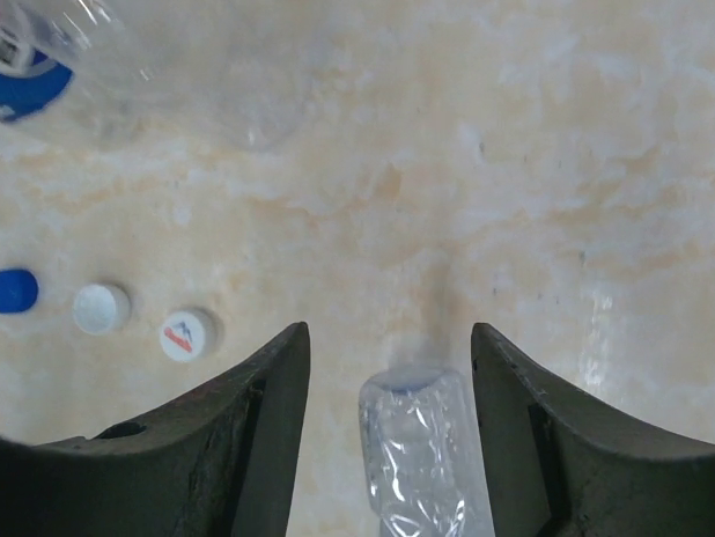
- Suppose a toss meant for the dark blue cap seen at column 9, row 287 hit the white cap seen at column 188, row 335 instead. Did it go wide to the right or left of the target, as seen by the camera?
= right
- Relative to the gripper, which way, right or left in the camera view, is the dark blue cap seen at column 9, row 287's sideways misalignment?
= left
- Gust hitting the white cap seen at column 188, row 335 on its centre-facing side: would it move right or left in the photo?
= left
